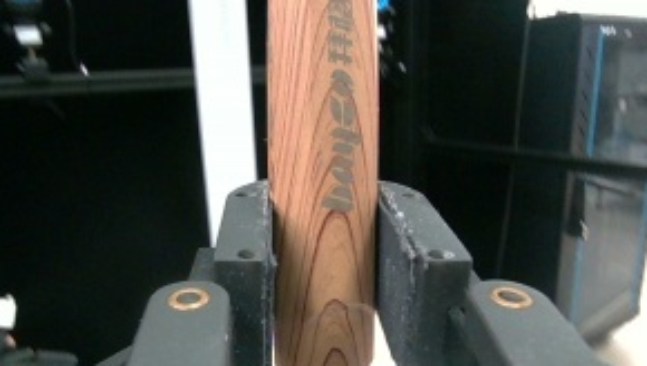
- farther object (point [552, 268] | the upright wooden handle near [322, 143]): Point [552, 268]
